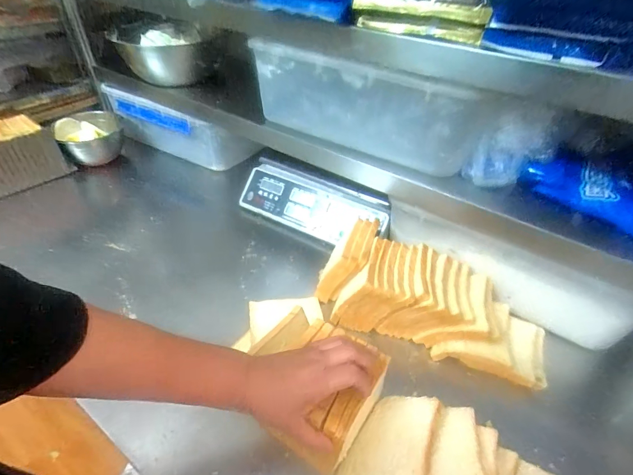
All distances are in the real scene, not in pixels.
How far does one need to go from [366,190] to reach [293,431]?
0.49 metres

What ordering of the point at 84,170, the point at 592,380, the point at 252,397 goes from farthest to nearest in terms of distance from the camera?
the point at 84,170 > the point at 592,380 > the point at 252,397

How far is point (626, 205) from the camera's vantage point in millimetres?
487

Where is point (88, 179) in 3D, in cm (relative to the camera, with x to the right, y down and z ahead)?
(-57.4, -14.6, 92.5)

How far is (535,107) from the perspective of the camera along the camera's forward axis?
48.1 cm

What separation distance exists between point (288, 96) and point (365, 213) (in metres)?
0.26

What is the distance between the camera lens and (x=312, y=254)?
733 millimetres

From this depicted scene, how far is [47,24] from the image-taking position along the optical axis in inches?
36.46

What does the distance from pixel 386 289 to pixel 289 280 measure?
0.20m

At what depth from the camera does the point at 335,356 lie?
1.254 ft

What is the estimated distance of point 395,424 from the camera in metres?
0.43

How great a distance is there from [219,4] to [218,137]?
315 mm

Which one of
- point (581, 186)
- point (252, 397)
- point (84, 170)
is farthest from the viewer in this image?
point (84, 170)

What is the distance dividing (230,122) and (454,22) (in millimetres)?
486

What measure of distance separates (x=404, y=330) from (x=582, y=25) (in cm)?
44.0

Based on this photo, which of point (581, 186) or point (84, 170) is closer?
point (581, 186)

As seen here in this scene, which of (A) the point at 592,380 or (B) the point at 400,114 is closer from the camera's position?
(B) the point at 400,114

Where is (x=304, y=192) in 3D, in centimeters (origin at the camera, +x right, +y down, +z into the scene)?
(-2.5, -9.7, 78.6)

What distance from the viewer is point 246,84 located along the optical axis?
0.73m

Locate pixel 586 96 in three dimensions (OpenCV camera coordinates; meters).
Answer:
(0.340, -0.177, 0.461)

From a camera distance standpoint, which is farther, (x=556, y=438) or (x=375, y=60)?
(x=556, y=438)

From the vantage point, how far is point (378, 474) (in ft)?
1.29

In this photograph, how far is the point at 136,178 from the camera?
94.1 cm
